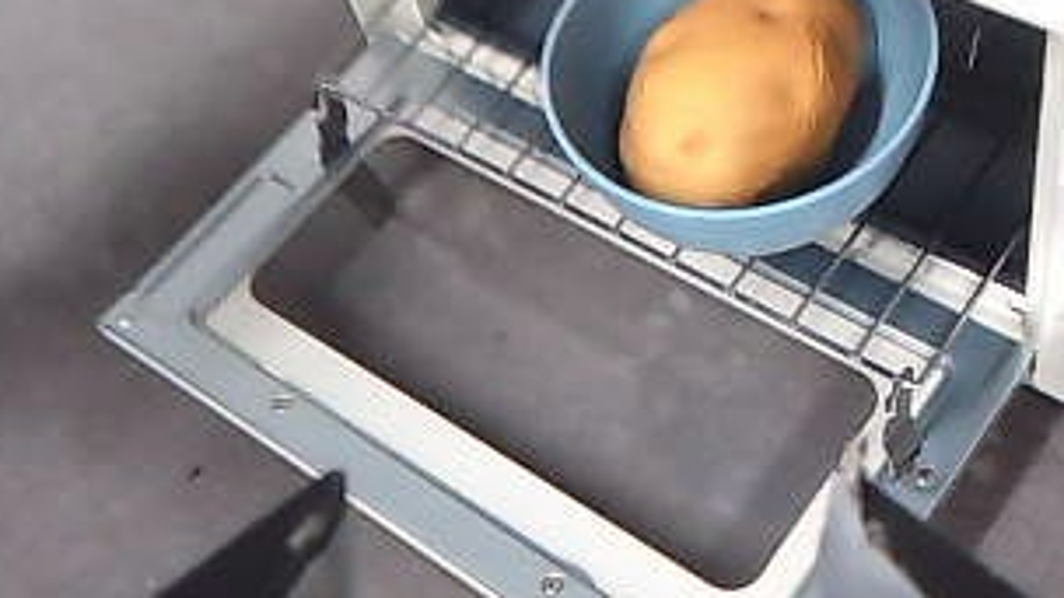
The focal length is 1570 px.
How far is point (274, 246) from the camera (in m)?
0.62
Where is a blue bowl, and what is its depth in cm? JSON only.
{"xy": [621, 1], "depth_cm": 51.0}
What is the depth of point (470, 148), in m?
0.62
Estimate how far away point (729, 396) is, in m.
0.56
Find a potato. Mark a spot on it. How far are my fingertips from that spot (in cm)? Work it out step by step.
Where the fingertips would meet: pixel (590, 512), depth ≈ 13.4 cm
Potato: pixel (747, 82), depth ≈ 46.2 cm
Ahead = object depth - fingertip depth = 46.2 - 13.4 = 32.8 cm
Right of the fingertips ≈ 4.6 cm
Down from the fingertips ≈ -6.3 cm
Distance = √(ahead² + right² + down²) = √(32.8² + 4.6² + (-6.3)²) = 33.7 cm
